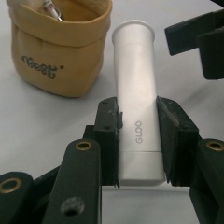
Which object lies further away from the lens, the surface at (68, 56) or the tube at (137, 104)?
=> The farther one is the surface at (68, 56).
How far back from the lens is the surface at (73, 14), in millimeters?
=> Roughly 194 millimeters from the viewpoint.
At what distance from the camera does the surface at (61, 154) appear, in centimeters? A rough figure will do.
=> Roughly 16 centimeters from the viewpoint.
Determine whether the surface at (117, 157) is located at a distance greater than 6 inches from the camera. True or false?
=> false
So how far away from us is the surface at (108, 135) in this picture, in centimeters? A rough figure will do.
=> 7 centimeters from the camera.
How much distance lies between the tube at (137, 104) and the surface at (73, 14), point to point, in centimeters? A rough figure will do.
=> Best guess: 15 centimeters.
